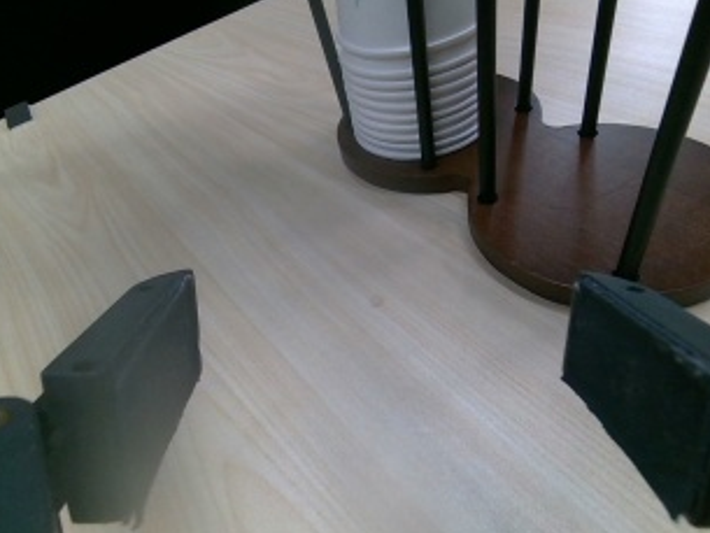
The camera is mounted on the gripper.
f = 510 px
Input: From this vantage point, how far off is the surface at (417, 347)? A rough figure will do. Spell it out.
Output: seven inches
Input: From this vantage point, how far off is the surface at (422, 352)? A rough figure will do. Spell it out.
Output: seven inches
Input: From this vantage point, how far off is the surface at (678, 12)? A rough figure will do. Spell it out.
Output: thirteen inches
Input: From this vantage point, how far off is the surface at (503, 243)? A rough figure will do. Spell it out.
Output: eight inches
